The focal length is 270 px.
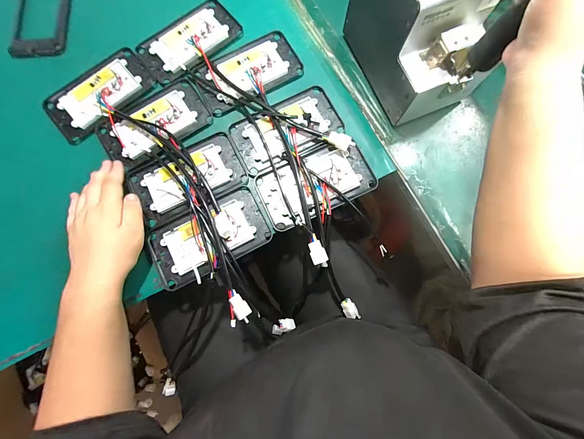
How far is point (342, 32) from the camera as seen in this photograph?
43.7cm

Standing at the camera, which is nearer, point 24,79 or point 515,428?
point 515,428

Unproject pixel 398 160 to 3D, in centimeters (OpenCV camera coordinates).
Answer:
(15.5, -8.6, 39.1)

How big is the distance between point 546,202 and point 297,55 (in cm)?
37.1

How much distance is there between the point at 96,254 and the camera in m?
0.293

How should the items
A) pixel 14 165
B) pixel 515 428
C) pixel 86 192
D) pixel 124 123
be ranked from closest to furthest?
pixel 515 428 → pixel 86 192 → pixel 124 123 → pixel 14 165

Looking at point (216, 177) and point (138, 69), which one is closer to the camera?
point (216, 177)

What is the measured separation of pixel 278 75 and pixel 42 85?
47.2 centimetres

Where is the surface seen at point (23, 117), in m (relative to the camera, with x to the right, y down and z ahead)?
(-0.471, -0.178, 0.473)

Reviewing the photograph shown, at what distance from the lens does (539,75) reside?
8.96 inches

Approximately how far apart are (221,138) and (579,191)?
40.5cm

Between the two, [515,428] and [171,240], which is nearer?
[515,428]

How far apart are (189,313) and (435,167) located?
1.401 ft

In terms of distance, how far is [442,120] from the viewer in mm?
411

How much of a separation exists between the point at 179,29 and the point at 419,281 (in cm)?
99.9

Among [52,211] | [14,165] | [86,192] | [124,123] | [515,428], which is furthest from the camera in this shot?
[52,211]

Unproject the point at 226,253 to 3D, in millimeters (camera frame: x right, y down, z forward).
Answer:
(-86, 45, 352)

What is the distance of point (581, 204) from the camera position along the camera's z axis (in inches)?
9.68

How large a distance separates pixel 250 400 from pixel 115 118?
0.406m

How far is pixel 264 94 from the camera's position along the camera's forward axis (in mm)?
399

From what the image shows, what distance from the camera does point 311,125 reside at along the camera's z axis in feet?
1.270

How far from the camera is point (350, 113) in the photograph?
400 mm

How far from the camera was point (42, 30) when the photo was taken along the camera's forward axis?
17.31 inches
